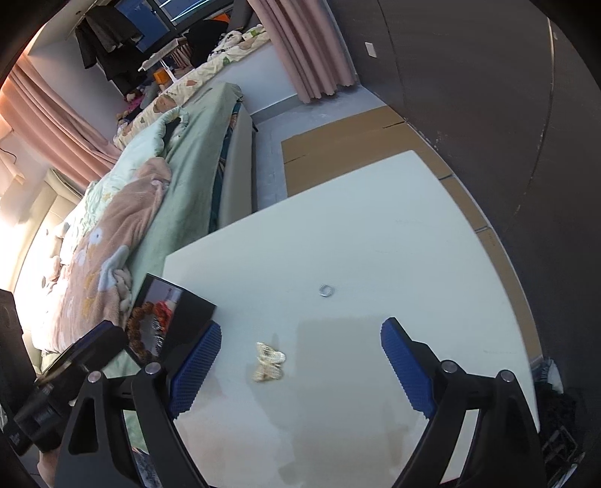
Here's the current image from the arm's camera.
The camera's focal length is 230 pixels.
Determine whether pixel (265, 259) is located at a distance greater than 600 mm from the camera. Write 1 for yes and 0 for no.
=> 0
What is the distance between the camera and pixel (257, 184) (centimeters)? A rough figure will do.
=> about 114 cm
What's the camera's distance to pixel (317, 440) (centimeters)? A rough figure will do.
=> about 16 cm
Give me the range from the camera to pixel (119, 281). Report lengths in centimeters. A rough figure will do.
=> about 38 cm
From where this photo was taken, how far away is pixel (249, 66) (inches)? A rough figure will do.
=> about 45 in
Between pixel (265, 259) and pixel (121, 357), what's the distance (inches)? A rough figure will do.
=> about 14 in
